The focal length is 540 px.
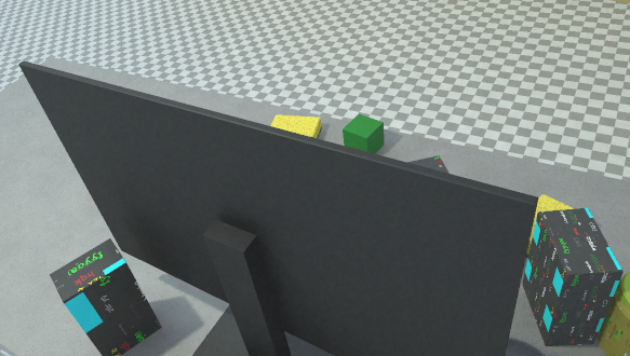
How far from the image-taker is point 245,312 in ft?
2.145

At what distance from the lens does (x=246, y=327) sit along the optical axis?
2.247 ft

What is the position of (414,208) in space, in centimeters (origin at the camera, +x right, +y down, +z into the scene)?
(7.4, 2.3, 41.5)

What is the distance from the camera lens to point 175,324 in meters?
0.826

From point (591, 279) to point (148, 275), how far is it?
2.132 feet

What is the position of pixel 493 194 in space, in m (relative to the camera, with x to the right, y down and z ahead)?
(0.117, 0.011, 0.366)

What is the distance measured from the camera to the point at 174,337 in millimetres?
810

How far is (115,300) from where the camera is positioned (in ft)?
2.404

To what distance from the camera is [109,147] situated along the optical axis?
611 millimetres

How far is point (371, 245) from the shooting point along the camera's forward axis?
1.560ft

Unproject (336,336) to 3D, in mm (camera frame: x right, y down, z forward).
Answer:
(23, 181, 630)

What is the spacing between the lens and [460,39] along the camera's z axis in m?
2.738

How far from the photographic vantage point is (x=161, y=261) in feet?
2.517

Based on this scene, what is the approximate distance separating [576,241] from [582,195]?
0.949ft
